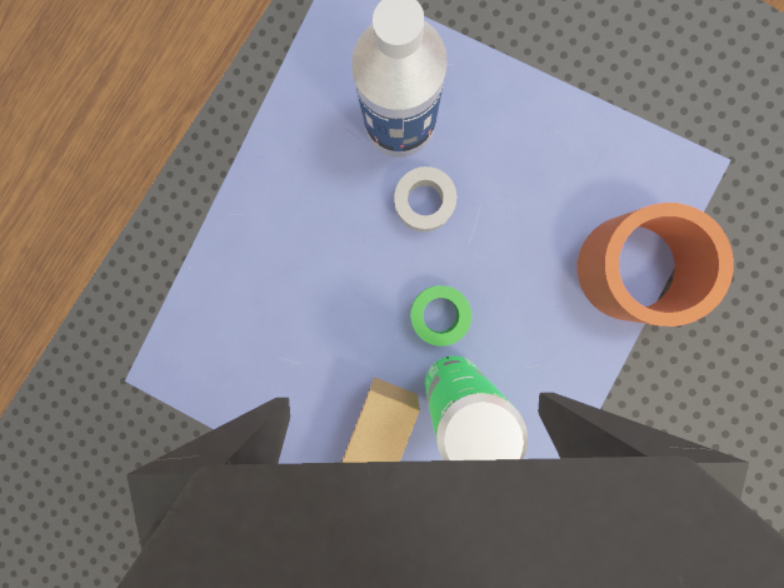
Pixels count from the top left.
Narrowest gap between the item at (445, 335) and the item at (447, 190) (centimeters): 5
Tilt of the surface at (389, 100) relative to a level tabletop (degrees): 54
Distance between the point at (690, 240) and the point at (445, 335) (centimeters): 22
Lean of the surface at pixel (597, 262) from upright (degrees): 0
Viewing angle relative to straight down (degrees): 2
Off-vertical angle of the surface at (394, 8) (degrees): 90
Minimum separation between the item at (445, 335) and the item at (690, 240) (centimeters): 10
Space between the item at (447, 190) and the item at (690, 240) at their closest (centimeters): 12
